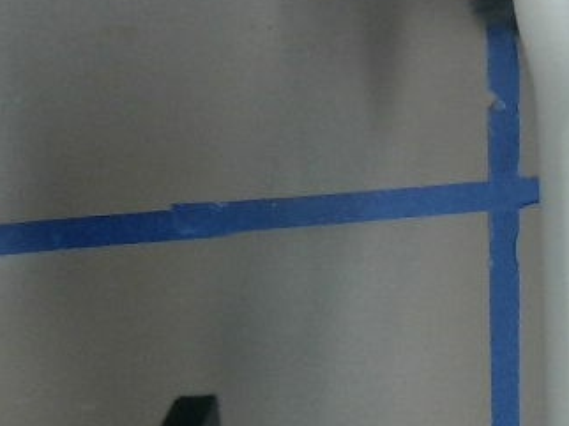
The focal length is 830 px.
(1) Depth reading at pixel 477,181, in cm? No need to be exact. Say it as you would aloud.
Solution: twenty-five centimetres
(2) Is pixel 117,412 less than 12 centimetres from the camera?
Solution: no
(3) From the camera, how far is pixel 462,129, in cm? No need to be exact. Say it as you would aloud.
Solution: twenty-five centimetres
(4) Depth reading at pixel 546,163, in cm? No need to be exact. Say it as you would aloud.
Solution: twenty centimetres
